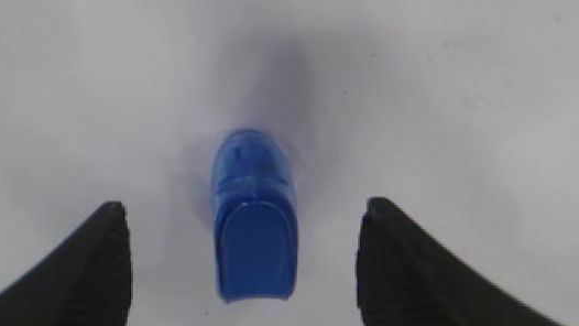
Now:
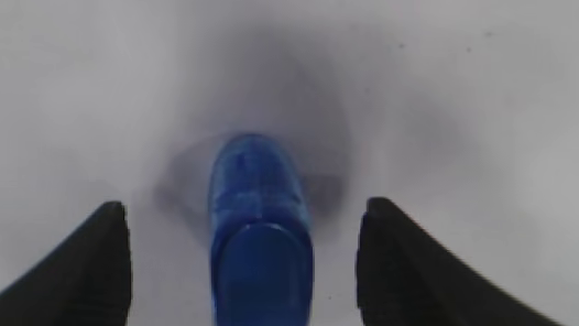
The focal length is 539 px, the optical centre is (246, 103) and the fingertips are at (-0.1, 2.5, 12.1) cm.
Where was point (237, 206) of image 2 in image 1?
[235, 188]
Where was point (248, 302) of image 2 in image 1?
[245, 267]
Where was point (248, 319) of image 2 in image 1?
[246, 282]
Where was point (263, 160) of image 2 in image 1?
[257, 151]
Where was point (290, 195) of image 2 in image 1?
[279, 179]
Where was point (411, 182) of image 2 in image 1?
[388, 168]
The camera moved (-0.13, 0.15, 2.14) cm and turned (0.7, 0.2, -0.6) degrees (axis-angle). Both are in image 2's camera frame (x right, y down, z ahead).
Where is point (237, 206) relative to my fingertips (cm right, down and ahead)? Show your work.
In image 1: (235, 188)
Lens distortion: small
Corrected for the turn = (235, 188) rotated by (-0.7, -0.2, 0.6) degrees = (232, 195)
Parallax in y = 195 - 206 = -11 px
Pixels from centre = 195 - 103 = 92 px
Depth = (focal length × move down - pixels from centre × move ahead) / parallax = (539 × 0.15 - 92 × 2.14) / (-11) = (80.85 - 196.88) / (-11) = -116.03 / (-11) = 10.5 cm
Right of the camera = (x - centre x) × depth / focal length = (237 - 246) × 10.5 / 539 = -0.2 cm
Down from the camera = (y - centre y) × depth / focal length = (206 - 103) × 10.5 / 539 = 2.0 cm
Offset = (right, down, depth) - fingertips = (-0.2, 2.0, 10.5) - (-0.1, 2.5, 12.1) = (-0.1, -0.5, -1.6) cm
Would the fingertips close on that exact spot? maybe
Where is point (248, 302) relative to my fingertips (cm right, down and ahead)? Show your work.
In image 1: (245, 267)
Lens distortion: small
Corrected for the turn = (245, 267) rotated by (-0.7, -0.2, 0.6) degrees = (241, 274)
Parallax in y = 274 - 302 = -28 px
Pixels from centre = 274 - 103 = 171 px
Depth = (focal length × move down - pixels from centre × move ahead) / parallax = (539 × 0.15 - 171 × 2.14) / (-28) = (80.85 - 365.94) / (-28) = -285.09 / (-28) = 10.2 cm
Right of the camera = (x - centre x) × depth / focal length = (248 - 246) × 10.2 / 539 = 0.0 cm
Down from the camera = (y - centre y) × depth / focal length = (302 - 103) × 10.2 / 539 = 3.8 cm
Offset = (right, down, depth) - fingertips = (0.0, 3.8, 10.2) - (-0.1, 2.5, 12.1) = (0.1, 1.3, -1.9) cm
Would the fingertips close on that exact spot? yes
